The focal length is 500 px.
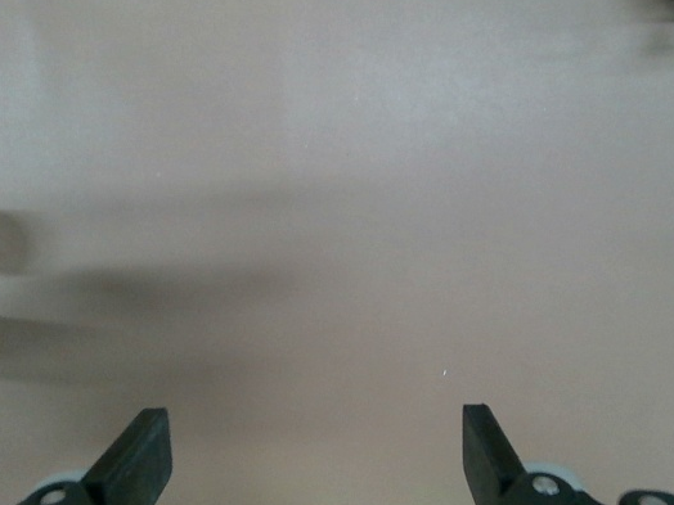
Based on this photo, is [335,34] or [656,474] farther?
[656,474]

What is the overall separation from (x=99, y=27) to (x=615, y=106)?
23.95 inches

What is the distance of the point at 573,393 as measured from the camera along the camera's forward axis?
0.665m

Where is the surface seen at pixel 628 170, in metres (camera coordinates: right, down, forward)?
(0.356, -0.101, 0.590)

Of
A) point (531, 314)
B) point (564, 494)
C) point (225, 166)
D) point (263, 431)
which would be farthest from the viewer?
point (263, 431)

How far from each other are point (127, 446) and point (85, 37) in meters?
0.578

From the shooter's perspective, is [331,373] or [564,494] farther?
[331,373]

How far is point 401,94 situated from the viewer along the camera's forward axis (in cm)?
57.4

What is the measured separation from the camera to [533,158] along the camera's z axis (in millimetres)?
589

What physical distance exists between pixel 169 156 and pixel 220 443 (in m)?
0.391

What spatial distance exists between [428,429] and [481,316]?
175 mm

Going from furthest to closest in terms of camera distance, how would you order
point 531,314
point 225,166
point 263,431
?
point 263,431
point 531,314
point 225,166

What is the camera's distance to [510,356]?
0.653 metres

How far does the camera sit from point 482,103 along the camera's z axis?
575 mm

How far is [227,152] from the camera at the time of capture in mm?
595

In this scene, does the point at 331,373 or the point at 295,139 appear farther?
the point at 331,373

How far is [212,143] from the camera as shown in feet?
1.944

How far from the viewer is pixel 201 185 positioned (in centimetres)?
60.5

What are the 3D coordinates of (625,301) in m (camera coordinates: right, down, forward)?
(0.373, 0.063, 0.631)

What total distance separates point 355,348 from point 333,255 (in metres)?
0.129

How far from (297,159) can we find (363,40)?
157 millimetres

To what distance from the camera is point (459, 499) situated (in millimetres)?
708

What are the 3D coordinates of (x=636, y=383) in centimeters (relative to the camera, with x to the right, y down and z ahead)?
(40.2, 17.6, 65.9)
